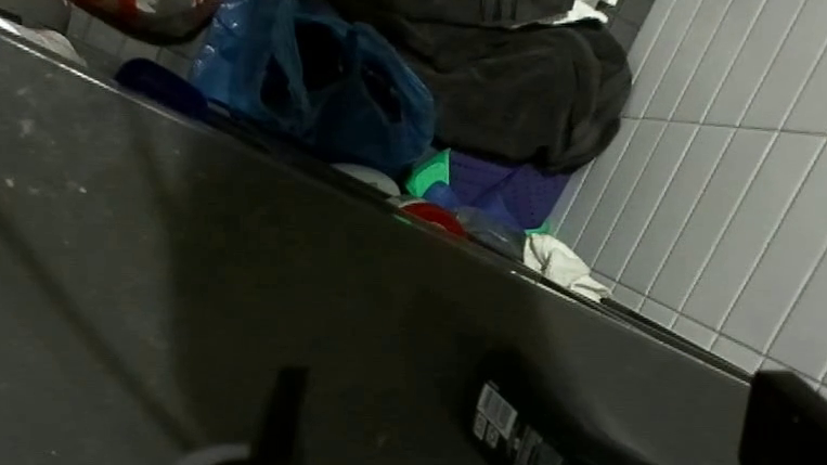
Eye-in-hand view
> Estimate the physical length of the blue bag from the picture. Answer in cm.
Roughly 34.8 cm.
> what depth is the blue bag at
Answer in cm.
Roughly 83.7 cm.
